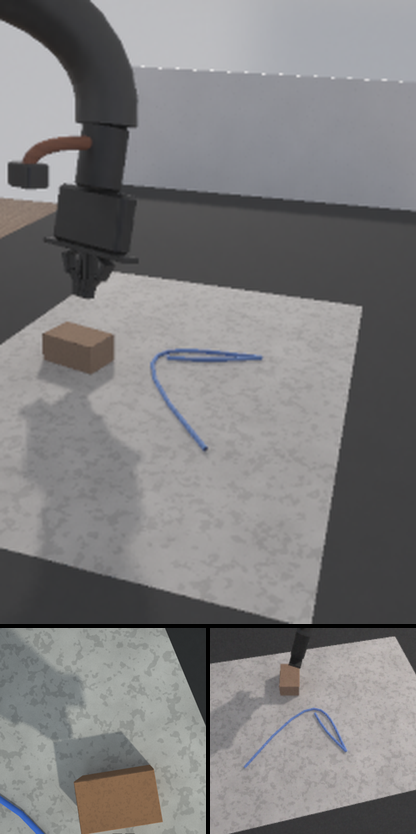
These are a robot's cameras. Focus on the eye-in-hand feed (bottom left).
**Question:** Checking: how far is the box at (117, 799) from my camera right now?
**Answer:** Its depth is about 163 mm.

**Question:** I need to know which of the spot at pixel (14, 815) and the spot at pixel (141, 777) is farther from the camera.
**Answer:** the spot at pixel (14, 815)

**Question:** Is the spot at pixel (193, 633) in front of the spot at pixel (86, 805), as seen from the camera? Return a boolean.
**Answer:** false

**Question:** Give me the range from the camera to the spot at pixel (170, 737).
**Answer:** Its depth is about 192 mm.

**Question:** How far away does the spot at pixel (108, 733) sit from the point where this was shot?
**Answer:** 201 mm, roughly.

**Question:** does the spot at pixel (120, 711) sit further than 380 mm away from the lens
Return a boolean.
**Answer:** false

